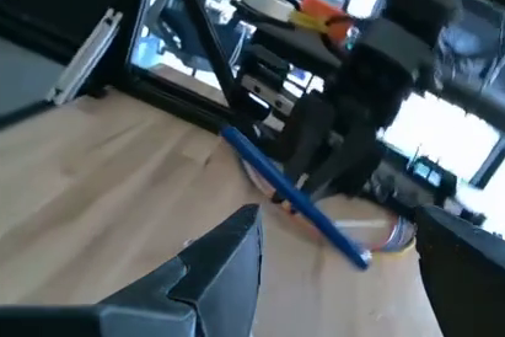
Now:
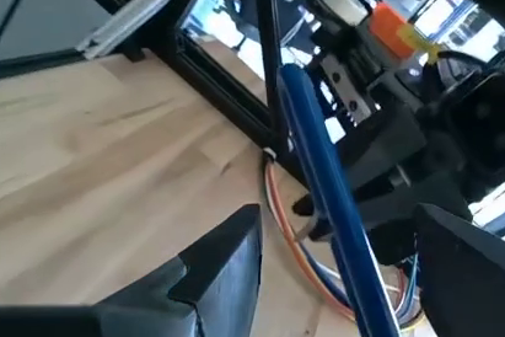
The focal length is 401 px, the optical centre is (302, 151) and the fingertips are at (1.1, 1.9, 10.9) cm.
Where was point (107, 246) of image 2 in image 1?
[125, 236]
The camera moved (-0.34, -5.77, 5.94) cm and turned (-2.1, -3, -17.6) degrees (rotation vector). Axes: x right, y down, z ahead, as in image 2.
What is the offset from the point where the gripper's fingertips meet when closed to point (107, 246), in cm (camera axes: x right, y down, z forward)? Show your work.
Match in image 1: (125, 236)
Lens distortion: small
With the camera's turn undone = (125, 236) rotated by (2.1, 3, 17.6) degrees = (135, 167)
Shift in y = 167 - 246 = -79 px
Pixels from centre = 167 - 151 = 16 px
Depth = (focal length * move down - pixels from centre * move ahead) / shift = (401 * (-5.77) - 16 * 5.94) / (-79) = (-2313.77 - 95.04) / (-79) = -2408.81 / (-79) = 30.5 cm
Right of the camera ~ -15.0 cm
Down from the camera ~ 7.3 cm
Offset = (right, down, depth) - fingertips = (-15.0, 7.3, 30.5) - (1.1, 1.9, 10.9) = (-16.1, 5.4, 19.6) cm
Would the fingertips close on that exact spot? no
